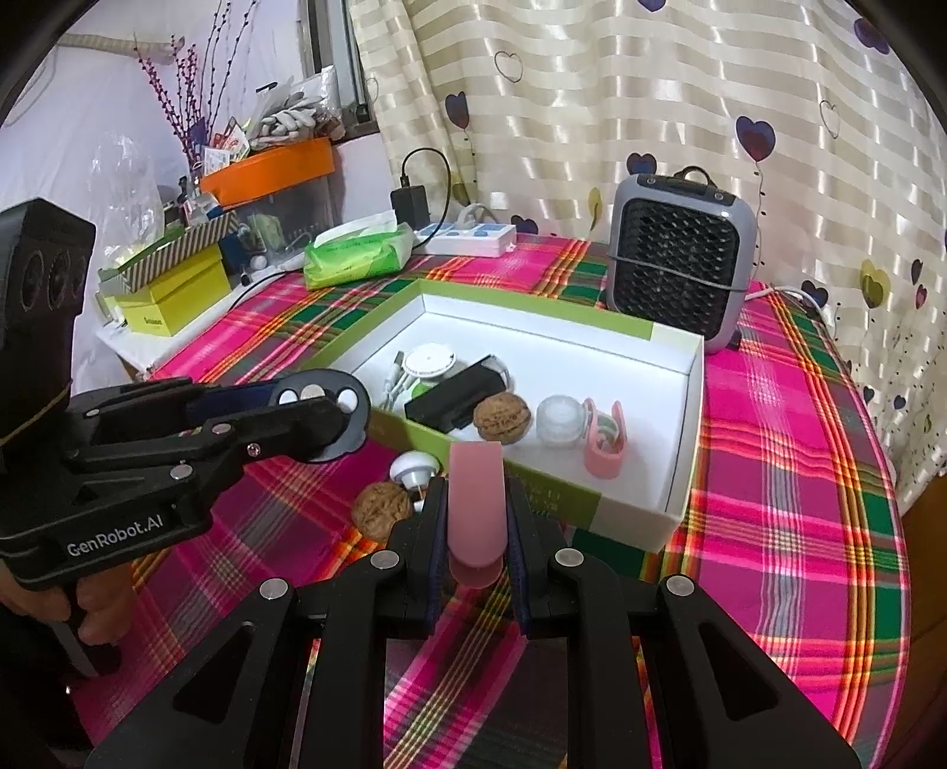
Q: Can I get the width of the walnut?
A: 1.2 inches
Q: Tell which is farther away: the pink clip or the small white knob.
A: the small white knob
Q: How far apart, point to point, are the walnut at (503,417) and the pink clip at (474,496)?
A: 3.5 inches
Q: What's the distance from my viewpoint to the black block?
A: 8.1 inches
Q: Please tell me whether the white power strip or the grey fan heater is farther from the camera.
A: the white power strip
